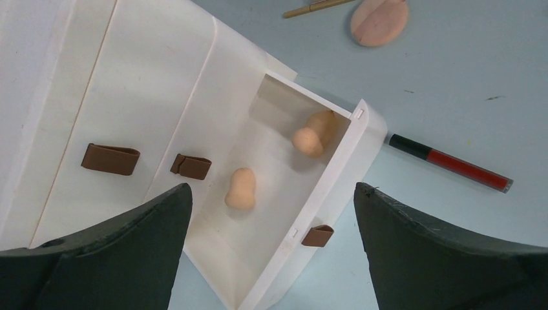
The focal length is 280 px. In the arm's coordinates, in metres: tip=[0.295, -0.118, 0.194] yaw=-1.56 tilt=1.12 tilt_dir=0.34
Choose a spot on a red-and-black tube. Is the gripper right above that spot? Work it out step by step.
Red-and-black tube: at (474, 172)
Where the gripper would land: (368, 190)
Offset right in the picture ~ 0.095 m
Offset up in the picture ~ 0.014 m
Picture right, in the arm's axes = (cos(yaw), sin(yaw)) = (cos(-1.56), sin(-1.56)) = (0.011, -1.000)
Picture up, in the arm's axes = (-sin(yaw), cos(yaw)) = (1.000, 0.011)
Move = offset right * picture right + offset up * picture up = 0.095 * (0.011, -1.000) + 0.014 * (1.000, 0.011) = (0.015, -0.095) m
New position = tip + move = (0.295, -0.118) + (0.015, -0.095) = (0.310, -0.213) m
Length of the move = sqrt(0.015**2 + (-0.095)**2) = 0.096 m
Lined up (within 0.02 m)? 0.096 >= 0.02, so no
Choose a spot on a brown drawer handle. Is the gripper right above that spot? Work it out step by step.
Brown drawer handle: at (113, 159)
Where the gripper would land: (368, 190)
Offset right in the picture ~ -0.139 m
Offset up in the picture ~ 0.024 m
Picture right, in the arm's axes = (cos(yaw), sin(yaw)) = (cos(-1.56), sin(-1.56)) = (0.011, -1.000)
Picture up, in the arm's axes = (-sin(yaw), cos(yaw)) = (1.000, 0.011)
Move = offset right * picture right + offset up * picture up = -0.139 * (0.011, -1.000) + 0.024 * (1.000, 0.011) = (0.022, 0.139) m
New position = tip + move = (0.295, -0.118) + (0.022, 0.139) = (0.317, 0.021) m
Length of the move = sqrt(0.022**2 + 0.139**2) = 0.141 m
Lined up (within 0.02 m)? 0.141 >= 0.02, so no
